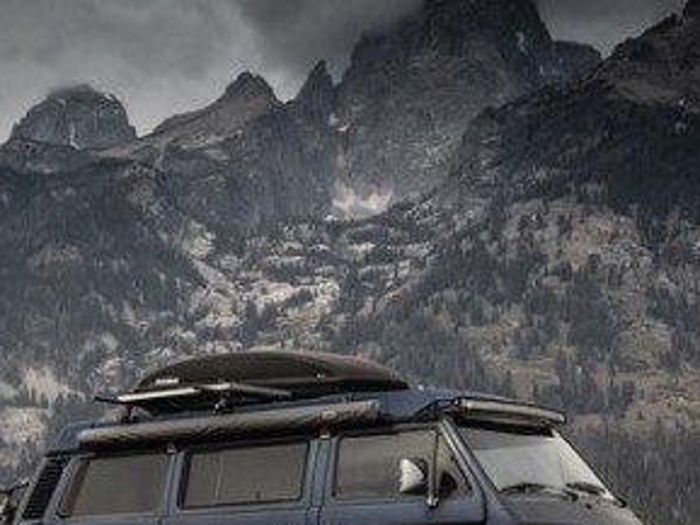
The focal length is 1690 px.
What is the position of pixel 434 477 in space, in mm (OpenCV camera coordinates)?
(769, 1959, 15379)

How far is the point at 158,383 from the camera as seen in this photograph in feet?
61.0

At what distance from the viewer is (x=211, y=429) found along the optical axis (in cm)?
1721

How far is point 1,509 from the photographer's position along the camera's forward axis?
63.2 ft

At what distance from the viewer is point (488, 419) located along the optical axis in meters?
16.2

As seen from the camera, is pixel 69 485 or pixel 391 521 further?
pixel 69 485

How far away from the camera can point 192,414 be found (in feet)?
58.4

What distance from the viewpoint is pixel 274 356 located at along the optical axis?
1770 cm

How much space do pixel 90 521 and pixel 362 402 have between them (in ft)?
11.9

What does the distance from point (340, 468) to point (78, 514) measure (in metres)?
3.58

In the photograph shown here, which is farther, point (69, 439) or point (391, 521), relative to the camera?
point (69, 439)

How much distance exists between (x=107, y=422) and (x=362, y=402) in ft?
12.6

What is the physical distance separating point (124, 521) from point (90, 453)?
1.19 m

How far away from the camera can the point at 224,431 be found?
1717 centimetres

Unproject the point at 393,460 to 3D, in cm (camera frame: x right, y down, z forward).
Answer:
(41, 187, 1592)

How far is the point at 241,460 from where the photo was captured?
672 inches

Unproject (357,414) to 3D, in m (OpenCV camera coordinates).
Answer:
(0.07, 1.45, 16.10)

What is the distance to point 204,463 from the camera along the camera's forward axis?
17.3 meters

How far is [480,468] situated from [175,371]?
14.6 feet

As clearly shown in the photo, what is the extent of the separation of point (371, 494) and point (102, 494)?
12.0 ft
